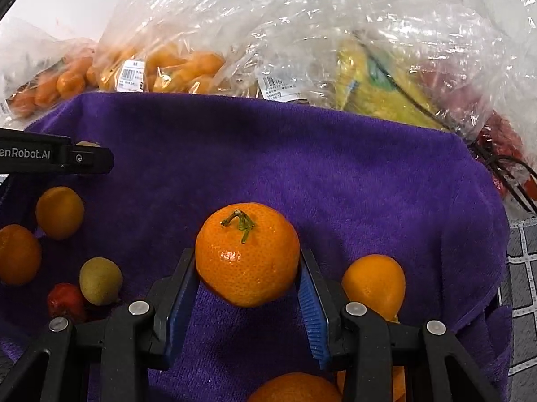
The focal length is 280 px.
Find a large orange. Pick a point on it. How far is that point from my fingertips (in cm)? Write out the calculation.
Where the fingertips would meet: at (249, 262), depth ≈ 12.9 cm
Large orange: at (246, 245), depth ≈ 9.9 cm
Forward = object depth - fingertip depth = 9.9 - 12.9 = -3.0 cm
Right of the fingertips ≈ -0.2 cm
Down from the fingertips ≈ -1.5 cm
Total distance = √(forward² + right² + down²) = √((-3.0)² + (-0.2)² + (-1.5)²) = 3.4 cm
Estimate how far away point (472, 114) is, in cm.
15.7
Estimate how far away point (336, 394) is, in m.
0.076
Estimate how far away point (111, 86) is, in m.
0.278
